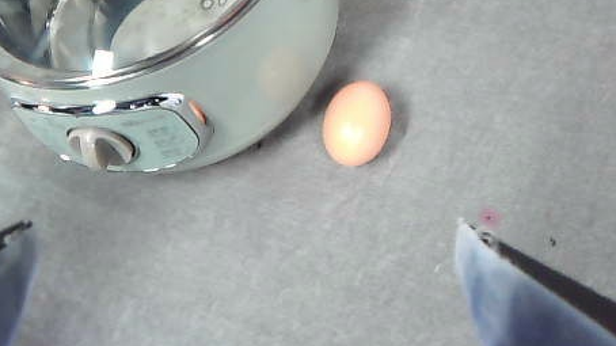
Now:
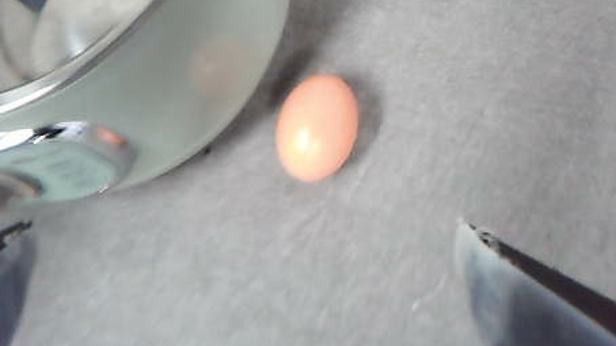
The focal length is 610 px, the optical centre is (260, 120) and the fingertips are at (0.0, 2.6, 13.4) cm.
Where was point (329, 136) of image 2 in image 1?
[368, 130]
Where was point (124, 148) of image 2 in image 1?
[206, 125]
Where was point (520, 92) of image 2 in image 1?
[522, 103]
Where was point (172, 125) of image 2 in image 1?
[243, 112]
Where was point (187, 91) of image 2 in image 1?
[255, 87]
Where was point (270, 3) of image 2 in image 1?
[325, 21]
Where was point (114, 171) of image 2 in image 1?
[196, 144]
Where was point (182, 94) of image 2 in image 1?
[252, 88]
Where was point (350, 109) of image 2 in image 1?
[385, 110]
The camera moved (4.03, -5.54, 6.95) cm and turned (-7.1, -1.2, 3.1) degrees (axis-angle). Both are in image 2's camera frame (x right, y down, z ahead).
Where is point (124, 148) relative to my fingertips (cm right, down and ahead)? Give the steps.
Same point in image 1: (206, 125)
Lens distortion: small
With the camera's turn undone = (206, 125) rotated by (7.1, 1.2, -3.1) degrees = (217, 52)
Parallax in y = 52 - 148 = -96 px
Pixels from centre = 52 - 120 = -68 px
Depth = (focal length · move down - pixels from centre · move ahead) / parallax = (610 · (-5.54) - (-68) · 6.95) / (-96) = (-3379.4 - (-472.6)) / (-96) = -2906.8 / (-96) = 30.3 cm
Right of the camera = (x - centre x) · depth / focal length = (124 - 260) · 30.3 / 610 = -6.8 cm
Down from the camera = (y - centre y) · depth / focal length = (148 - 120) · 30.3 / 610 = 1.4 cm
Offset = (right, down, depth) - fingertips = (-6.8, 1.4, 30.3) - (0.0, 2.6, 13.4) = (-6.8, -1.2, 16.9) cm
Would the fingertips close on that exact spot? no
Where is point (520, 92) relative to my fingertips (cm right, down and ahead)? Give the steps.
Same point in image 1: (522, 103)
Lens distortion: small
With the camera's turn undone = (522, 103) rotated by (7.1, 1.2, -3.1) degrees = (537, 11)
Parallax in y = 11 - 92 = -81 px
Pixels from centre = 11 - 120 = -109 px
Depth = (focal length · move down - pixels from centre · move ahead) / parallax = (610 · (-5.54) - (-109) · 6.95) / (-81) = (-3379.4 - (-757.55)) / (-81) = -2621.85 / (-81) = 32.4 cm
Right of the camera = (x - centre x) · depth / focal length = (520 - 260) · 32.4 / 610 = 13.8 cm
Down from the camera = (y - centre y) · depth / focal length = (92 - 120) · 32.4 / 610 = -1.5 cm
Offset = (right, down, depth) - fingertips = (13.8, -1.5, 32.4) - (0.0, 2.6, 13.4) = (13.8, -4.1, 19.0) cm
Would the fingertips close on that exact spot? no
